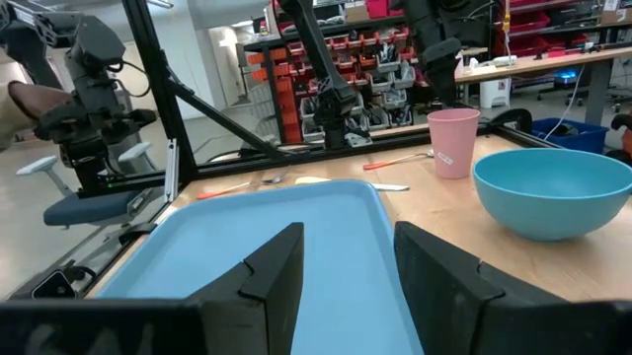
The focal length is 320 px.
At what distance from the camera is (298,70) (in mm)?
2506

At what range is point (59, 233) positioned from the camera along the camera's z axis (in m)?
2.463

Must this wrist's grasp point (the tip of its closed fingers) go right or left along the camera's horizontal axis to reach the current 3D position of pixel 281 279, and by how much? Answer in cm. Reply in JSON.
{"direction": "left", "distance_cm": 1.8}

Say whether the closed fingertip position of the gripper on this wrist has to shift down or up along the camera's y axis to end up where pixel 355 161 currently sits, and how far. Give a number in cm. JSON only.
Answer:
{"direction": "up", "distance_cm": 5.8}

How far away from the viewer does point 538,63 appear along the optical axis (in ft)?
7.245

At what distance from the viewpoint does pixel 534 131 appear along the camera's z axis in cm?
251.8

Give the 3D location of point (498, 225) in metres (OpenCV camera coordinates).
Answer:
(0.228, 0.058, 0.401)

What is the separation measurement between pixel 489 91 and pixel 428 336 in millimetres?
3790

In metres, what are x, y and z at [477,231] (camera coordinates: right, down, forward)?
(0.200, 0.065, 0.397)

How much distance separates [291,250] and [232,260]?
1.202ft

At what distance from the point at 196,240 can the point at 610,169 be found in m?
0.534

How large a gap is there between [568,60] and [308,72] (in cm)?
183.4

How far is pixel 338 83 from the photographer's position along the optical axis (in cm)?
69.9

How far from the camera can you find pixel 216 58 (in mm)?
5021

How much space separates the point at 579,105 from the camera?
118.57 inches

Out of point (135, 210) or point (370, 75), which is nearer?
point (135, 210)

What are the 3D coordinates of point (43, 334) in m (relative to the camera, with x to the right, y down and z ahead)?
(-0.031, 0.018, 0.036)

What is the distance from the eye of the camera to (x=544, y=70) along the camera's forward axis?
217.0cm

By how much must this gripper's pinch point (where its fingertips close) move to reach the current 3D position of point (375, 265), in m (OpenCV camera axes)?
(0.056, 0.080, 0.254)

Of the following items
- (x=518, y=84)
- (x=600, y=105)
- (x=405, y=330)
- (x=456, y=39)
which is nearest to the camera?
(x=405, y=330)

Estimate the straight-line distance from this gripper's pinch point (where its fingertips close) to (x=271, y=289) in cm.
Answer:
5.1

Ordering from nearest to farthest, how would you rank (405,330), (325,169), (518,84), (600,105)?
1. (405,330)
2. (325,169)
3. (600,105)
4. (518,84)

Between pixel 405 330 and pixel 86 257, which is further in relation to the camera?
pixel 86 257

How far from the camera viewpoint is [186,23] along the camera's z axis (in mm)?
4801

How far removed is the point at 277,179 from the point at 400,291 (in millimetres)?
405

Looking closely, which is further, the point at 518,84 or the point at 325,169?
the point at 518,84

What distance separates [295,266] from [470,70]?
254.1 centimetres
